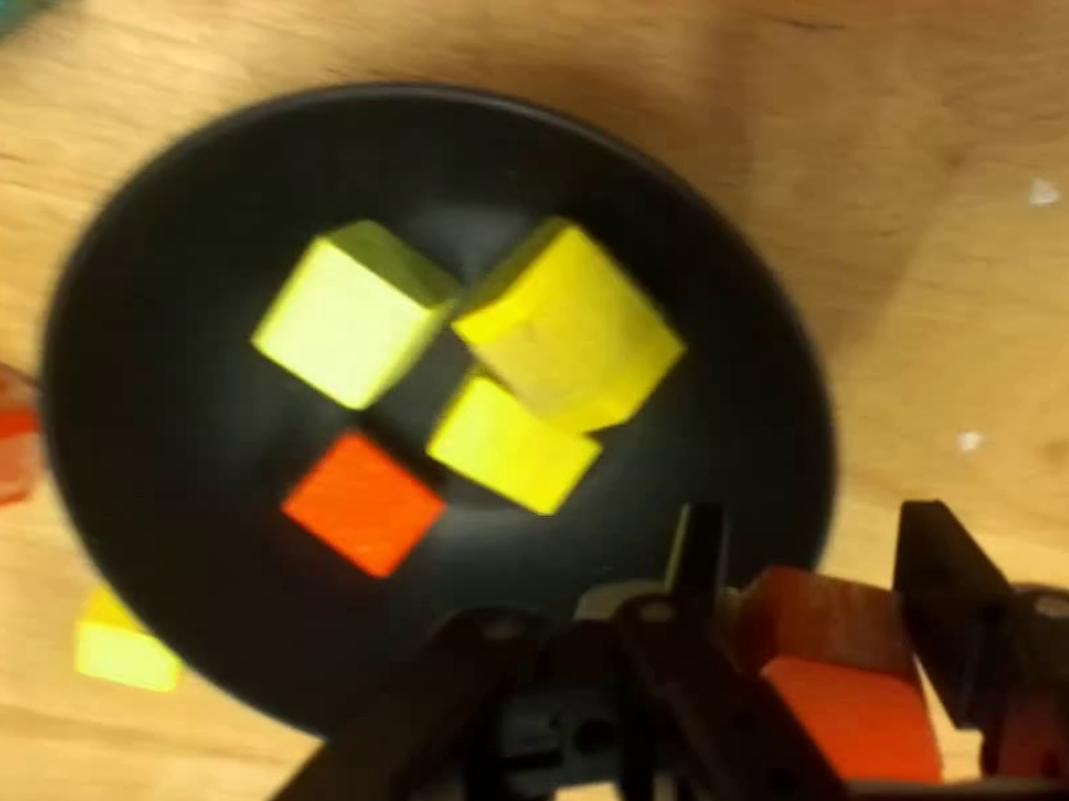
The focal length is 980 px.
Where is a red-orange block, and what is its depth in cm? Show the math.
Location: (364, 504)
Edge pixels: (314, 466), (413, 546)
Apparent span = √((413 - 314)² + (546 - 466)²) = 127 px
Actual span ≈ 3.4 cm
Distance = focal length · actual span / apparent span = 980 · 3.4 / 127 = 26.2 cm
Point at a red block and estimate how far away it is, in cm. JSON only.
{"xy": [859, 721], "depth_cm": 13.7}
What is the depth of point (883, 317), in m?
0.265
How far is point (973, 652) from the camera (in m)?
0.135
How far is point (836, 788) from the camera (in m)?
0.086
